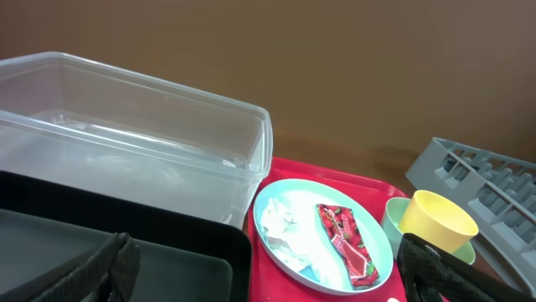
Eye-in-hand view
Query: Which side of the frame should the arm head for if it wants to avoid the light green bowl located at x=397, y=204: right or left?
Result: Left.
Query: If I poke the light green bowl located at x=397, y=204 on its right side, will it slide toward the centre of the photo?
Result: Yes.
